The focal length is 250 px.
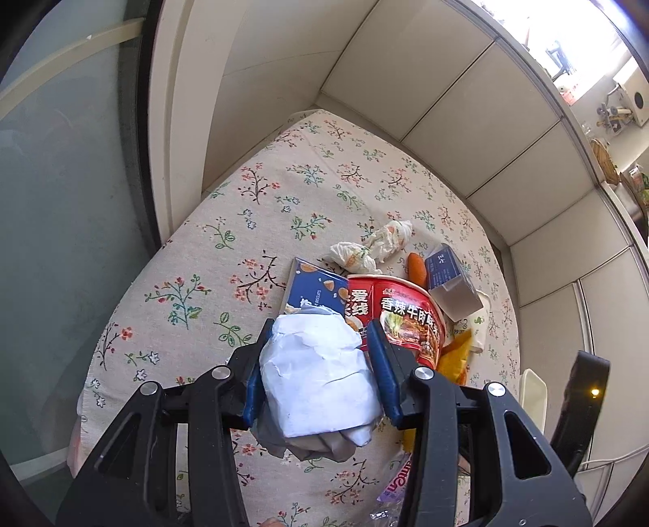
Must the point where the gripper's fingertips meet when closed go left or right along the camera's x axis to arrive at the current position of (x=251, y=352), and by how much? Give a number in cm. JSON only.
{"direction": "left", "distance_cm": 2.8}

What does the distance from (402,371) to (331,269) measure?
7.37 inches

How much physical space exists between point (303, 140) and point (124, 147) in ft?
0.89

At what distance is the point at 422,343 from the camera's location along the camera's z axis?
20.4 centimetres

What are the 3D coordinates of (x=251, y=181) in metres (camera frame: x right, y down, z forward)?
(-0.082, -0.094, 0.260)

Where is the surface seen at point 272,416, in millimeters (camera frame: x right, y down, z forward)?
(-17, 48, 69)

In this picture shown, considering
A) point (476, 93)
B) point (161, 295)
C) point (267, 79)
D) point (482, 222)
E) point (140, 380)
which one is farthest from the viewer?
point (482, 222)

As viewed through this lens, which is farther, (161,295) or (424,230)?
(424,230)

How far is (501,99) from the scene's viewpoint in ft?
1.91

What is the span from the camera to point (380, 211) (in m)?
0.33

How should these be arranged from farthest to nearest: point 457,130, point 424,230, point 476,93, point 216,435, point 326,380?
point 457,130 > point 476,93 > point 424,230 > point 326,380 > point 216,435

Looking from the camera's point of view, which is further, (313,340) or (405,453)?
(405,453)

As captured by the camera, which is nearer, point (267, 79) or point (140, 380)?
point (140, 380)

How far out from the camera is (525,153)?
2.261 ft

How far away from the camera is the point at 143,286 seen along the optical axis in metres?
0.17

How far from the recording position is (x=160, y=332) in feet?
0.52

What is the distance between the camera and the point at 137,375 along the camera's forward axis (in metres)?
0.14

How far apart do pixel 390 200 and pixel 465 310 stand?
19.0 cm

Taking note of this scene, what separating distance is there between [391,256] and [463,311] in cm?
11.5

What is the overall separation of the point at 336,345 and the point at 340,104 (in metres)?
1.04

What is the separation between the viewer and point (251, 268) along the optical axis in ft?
0.72

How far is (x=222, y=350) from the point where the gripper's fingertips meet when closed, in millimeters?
99

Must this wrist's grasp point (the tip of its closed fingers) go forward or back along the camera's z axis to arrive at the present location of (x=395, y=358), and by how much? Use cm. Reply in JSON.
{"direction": "back", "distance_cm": 4.6}

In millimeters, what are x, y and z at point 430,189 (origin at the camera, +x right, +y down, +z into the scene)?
(202, -146, 431)

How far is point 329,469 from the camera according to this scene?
16.4 cm

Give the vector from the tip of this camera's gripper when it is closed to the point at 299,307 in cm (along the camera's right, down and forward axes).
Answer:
(-2.1, 0.0, 7.7)

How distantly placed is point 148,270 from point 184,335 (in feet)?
0.21
